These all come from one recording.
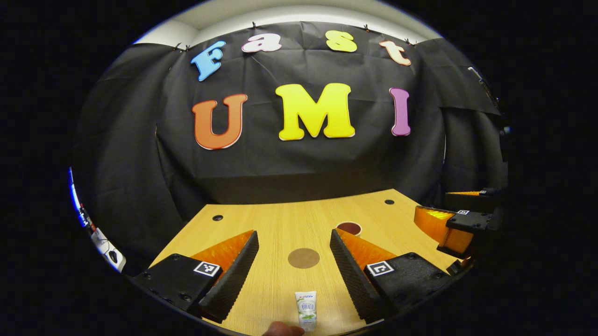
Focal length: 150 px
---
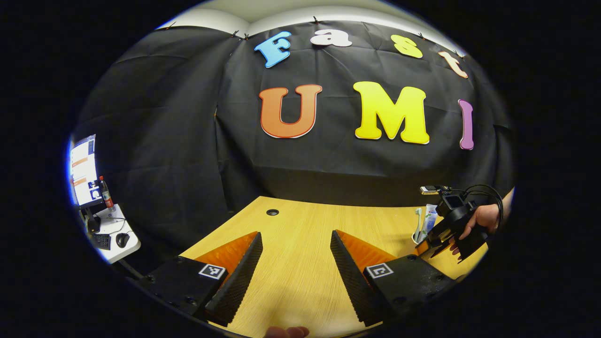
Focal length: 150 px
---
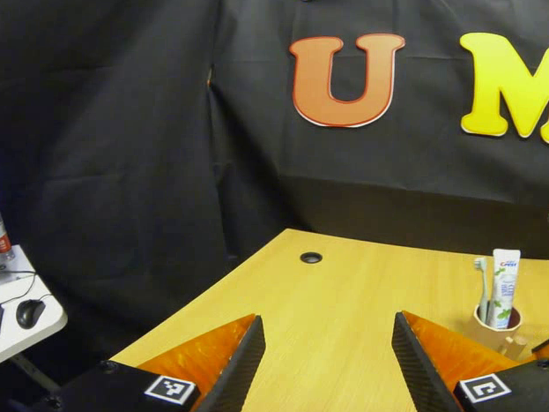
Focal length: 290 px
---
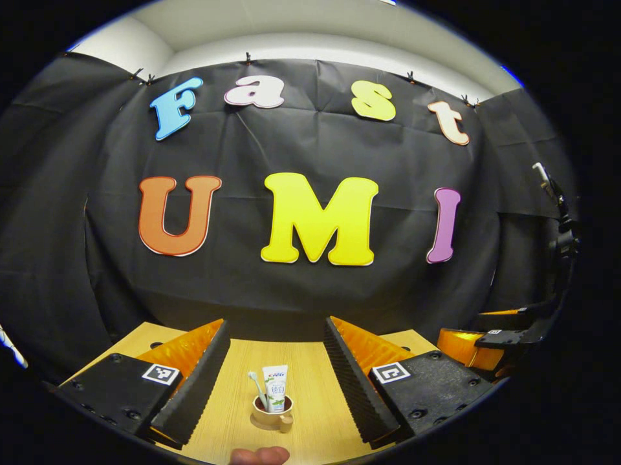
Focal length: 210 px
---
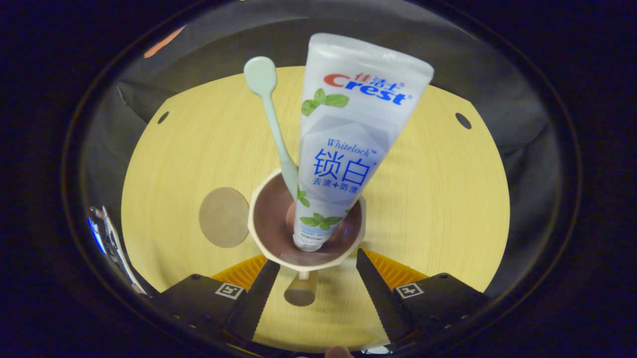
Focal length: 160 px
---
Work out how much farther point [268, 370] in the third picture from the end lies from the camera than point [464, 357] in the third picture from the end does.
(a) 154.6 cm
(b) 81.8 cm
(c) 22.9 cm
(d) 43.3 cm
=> c
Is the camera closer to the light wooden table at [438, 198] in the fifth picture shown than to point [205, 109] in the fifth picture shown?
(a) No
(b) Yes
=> b
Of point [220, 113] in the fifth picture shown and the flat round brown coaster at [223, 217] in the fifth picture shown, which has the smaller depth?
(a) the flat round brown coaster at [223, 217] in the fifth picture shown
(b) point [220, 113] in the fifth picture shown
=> a
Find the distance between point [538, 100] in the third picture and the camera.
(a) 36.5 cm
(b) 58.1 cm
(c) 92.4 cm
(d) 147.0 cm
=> a
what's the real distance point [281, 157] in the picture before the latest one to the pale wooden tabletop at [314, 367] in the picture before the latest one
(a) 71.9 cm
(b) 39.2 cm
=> a
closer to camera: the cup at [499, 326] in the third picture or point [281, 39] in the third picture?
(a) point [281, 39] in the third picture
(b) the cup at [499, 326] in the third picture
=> b
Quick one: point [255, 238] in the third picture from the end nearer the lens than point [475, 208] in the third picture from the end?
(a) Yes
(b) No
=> b
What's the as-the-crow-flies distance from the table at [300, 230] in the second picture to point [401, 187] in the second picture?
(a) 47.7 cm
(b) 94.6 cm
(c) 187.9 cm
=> a
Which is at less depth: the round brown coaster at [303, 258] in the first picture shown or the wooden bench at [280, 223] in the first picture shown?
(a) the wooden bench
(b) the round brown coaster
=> b
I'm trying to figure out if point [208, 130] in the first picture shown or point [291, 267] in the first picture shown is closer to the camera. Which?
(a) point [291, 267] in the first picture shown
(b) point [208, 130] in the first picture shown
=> a
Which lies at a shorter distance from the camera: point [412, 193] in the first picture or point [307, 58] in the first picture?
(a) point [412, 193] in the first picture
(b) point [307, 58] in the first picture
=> b
